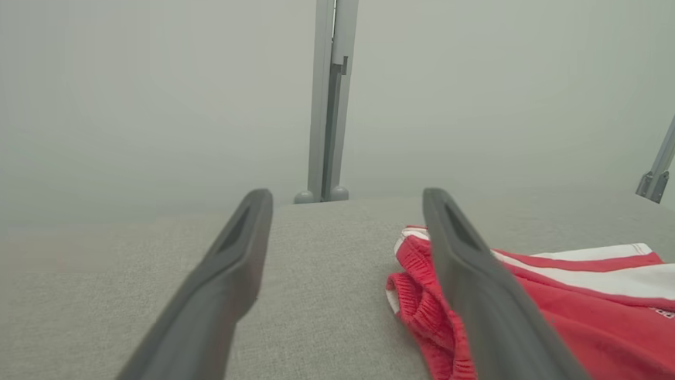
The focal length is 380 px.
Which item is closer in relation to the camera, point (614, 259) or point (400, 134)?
point (614, 259)

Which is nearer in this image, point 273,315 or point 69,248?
point 273,315

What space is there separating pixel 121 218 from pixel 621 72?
1101 millimetres

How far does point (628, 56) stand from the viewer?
2.703 ft

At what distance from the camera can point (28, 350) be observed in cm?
23.9

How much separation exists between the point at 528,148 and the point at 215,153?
2.268 feet

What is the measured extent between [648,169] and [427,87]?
0.781m

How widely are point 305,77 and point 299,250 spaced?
0.391 meters

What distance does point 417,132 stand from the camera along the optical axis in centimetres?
77.1

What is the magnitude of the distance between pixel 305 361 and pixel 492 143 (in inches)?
28.71

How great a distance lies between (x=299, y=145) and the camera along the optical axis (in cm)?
70.7

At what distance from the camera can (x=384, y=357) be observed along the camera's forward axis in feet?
0.816

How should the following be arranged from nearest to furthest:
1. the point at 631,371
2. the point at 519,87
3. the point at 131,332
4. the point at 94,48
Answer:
the point at 631,371, the point at 131,332, the point at 94,48, the point at 519,87

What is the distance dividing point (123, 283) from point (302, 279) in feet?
0.451

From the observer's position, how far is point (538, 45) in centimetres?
75.2

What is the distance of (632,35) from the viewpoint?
0.801 metres

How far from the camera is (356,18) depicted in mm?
639

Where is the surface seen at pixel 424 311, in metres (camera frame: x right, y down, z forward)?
(0.054, 0.075, 0.238)

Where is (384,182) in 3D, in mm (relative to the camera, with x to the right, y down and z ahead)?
(102, -18, 807)

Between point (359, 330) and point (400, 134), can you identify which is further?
point (400, 134)

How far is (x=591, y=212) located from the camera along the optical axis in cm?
48.0

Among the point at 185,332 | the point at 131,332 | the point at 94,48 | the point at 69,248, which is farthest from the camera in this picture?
the point at 94,48

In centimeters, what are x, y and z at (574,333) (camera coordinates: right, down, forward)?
(14.1, 8.6, 22.0)
